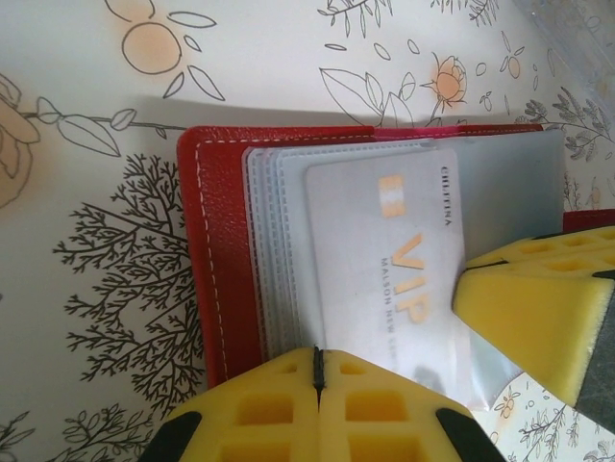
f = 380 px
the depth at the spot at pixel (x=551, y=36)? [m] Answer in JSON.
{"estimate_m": 0.181}
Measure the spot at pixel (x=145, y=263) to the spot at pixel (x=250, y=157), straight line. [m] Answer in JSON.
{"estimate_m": 0.033}
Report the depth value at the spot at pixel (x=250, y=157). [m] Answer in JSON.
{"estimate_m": 0.085}
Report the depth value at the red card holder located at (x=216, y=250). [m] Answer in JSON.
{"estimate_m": 0.083}
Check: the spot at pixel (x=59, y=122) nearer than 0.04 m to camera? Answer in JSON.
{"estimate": false}
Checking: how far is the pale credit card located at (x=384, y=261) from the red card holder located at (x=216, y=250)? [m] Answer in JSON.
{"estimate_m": 0.046}
